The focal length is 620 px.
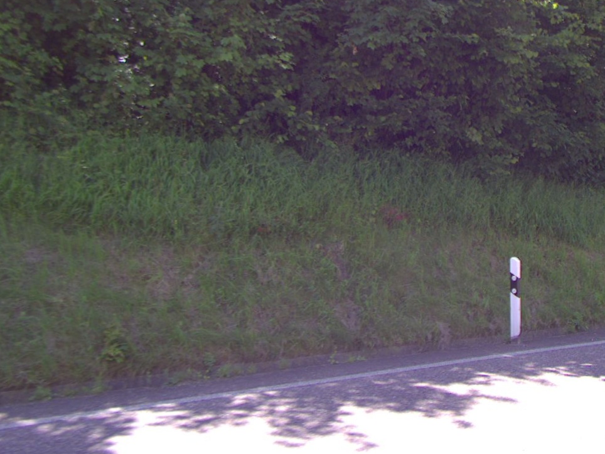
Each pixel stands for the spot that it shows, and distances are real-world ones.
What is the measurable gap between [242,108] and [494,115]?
4912mm

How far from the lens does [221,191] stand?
859 cm

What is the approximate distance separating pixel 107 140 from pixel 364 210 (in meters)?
3.78

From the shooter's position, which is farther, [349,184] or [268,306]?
[349,184]

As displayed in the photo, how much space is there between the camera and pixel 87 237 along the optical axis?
7.31m

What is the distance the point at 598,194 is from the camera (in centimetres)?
1309

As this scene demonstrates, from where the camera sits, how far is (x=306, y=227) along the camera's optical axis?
8719mm

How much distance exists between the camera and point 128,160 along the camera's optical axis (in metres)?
8.39

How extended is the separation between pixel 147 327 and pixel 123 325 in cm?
23

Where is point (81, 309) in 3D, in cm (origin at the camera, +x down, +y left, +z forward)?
(79, 219, 655)

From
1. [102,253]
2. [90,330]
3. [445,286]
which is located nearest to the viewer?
[90,330]

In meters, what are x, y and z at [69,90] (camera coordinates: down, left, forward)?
(-2.03, 3.56, 10.10)

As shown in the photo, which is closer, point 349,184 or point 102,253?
point 102,253

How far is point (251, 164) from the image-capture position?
30.3ft

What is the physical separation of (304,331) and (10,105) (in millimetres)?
5185

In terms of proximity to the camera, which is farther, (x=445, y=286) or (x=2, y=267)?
(x=445, y=286)

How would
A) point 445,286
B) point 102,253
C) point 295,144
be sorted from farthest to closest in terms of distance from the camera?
point 295,144, point 445,286, point 102,253

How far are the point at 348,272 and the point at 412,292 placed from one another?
97 centimetres

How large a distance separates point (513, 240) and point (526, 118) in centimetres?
263

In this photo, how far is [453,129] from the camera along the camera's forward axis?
11.7 meters

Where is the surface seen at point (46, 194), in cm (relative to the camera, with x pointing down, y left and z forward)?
(-36, 291, 755)

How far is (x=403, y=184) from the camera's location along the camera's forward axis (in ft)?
33.6

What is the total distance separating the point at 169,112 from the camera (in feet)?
31.5
